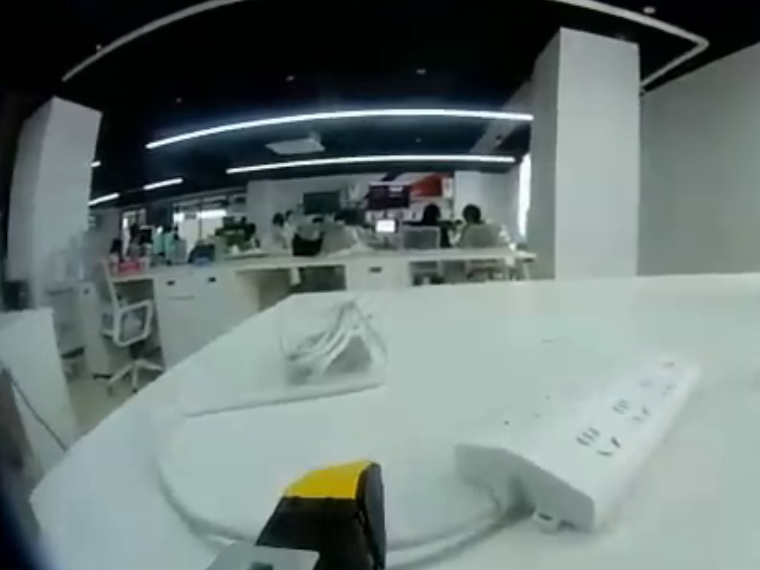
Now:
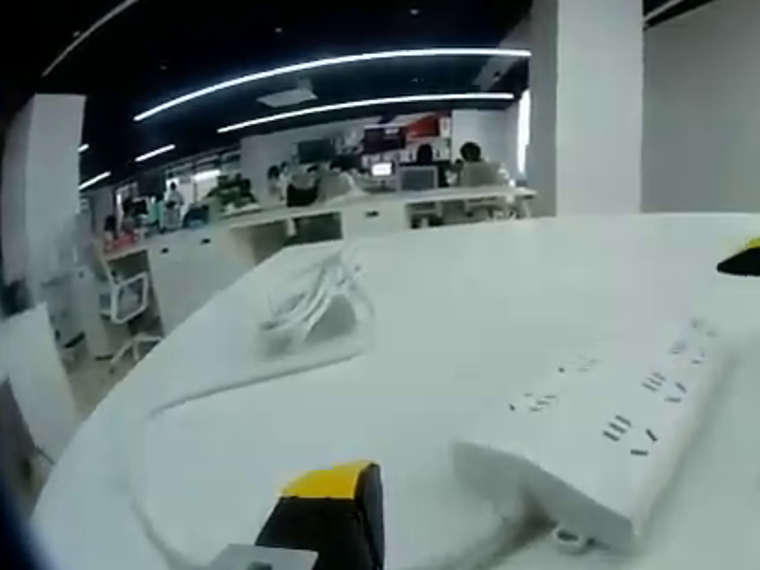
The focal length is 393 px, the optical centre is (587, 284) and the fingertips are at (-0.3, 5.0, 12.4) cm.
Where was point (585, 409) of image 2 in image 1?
[564, 422]
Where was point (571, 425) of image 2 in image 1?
[552, 434]
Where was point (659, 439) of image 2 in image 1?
[623, 446]
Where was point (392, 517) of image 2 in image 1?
[392, 510]
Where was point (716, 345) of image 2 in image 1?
[683, 380]
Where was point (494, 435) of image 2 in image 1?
[490, 441]
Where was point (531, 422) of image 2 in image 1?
[521, 433]
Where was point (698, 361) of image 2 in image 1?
[664, 392]
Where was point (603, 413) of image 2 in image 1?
[579, 425]
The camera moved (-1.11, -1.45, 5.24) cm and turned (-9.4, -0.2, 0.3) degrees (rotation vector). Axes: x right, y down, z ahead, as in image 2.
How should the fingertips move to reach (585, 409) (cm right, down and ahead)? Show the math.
Match in image 1: (564, 422)
Lens distortion: small
With the camera's turn undone = (564, 422) rotated by (9.4, 0.2, -0.3) degrees = (567, 353)
Disparity in y = 353 - 409 = -56 px
Pixels from centre = 353 - 284 = 69 px
Depth = (focal length · move down - pixels from centre · move ahead) / disparity = (393 · (-1.45) - 69 · 5.24) / (-56) = (-569.85 - 361.56) / (-56) = -931.41 / (-56) = 16.6 cm
Right of the camera ≈ -0.1 cm
Down from the camera ≈ 5.5 cm
From the fingertips = (right, down, depth) - fingertips = (-0.1, 5.5, 16.6) - (-0.3, 5.0, 12.4) = (0.2, 0.5, 4.2) cm
Between the fingers? no
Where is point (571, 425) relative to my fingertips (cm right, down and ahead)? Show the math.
Match in image 1: (552, 434)
Lens distortion: small
With the camera's turn undone = (552, 434) rotated by (9.4, 0.2, -0.3) degrees = (556, 364)
Disparity in y = 364 - 425 = -61 px
Pixels from centre = 364 - 284 = 80 px
Depth = (focal length · move down - pixels from centre · move ahead) / disparity = (393 · (-1.45) - 80 · 5.24) / (-61) = (-569.85 - 419.2) / (-61) = -989.05 / (-61) = 16.2 cm
Right of the camera ≈ -0.7 cm
Down from the camera ≈ 6.1 cm
From the fingertips = (right, down, depth) - fingertips = (-0.7, 6.1, 16.2) - (-0.3, 5.0, 12.4) = (-0.4, 1.1, 3.8) cm
Between the fingers? no
